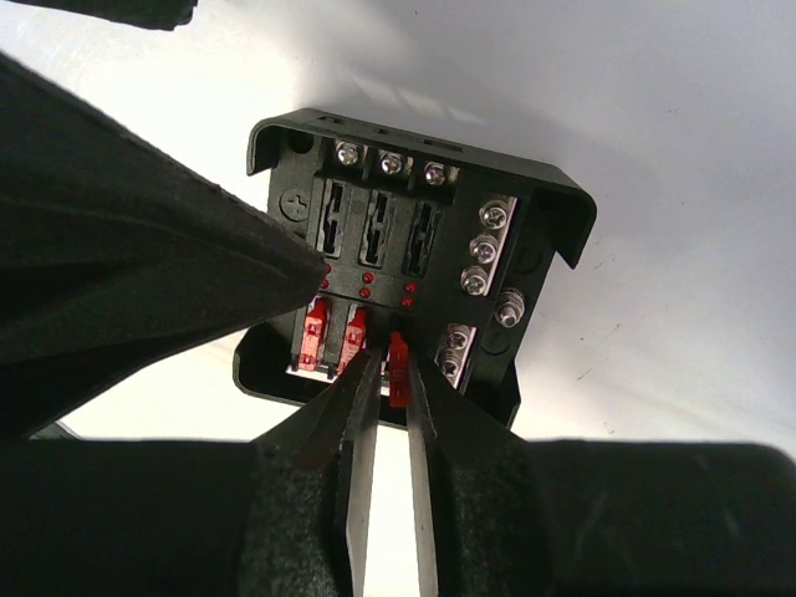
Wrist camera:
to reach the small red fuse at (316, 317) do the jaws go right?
No
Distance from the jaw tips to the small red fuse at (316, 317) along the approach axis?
Roughly 8 millimeters
